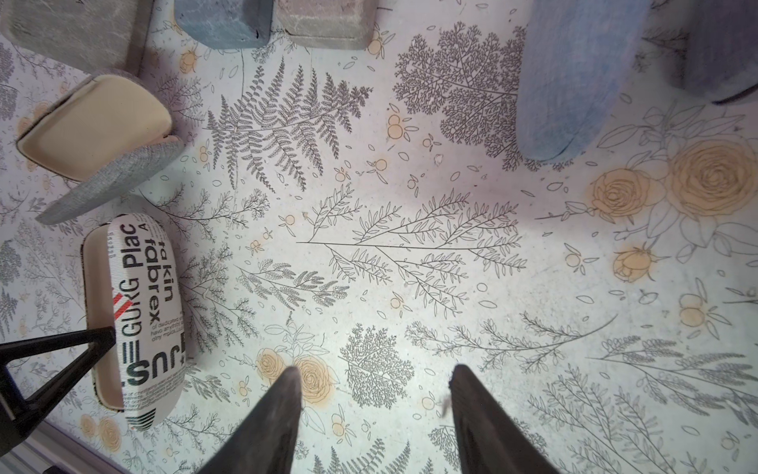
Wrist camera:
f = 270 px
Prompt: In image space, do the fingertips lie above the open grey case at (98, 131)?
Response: no

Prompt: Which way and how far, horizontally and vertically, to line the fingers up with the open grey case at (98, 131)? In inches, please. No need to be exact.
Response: 10 left, 2 up

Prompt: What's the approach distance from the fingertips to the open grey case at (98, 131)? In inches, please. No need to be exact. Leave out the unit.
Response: 7

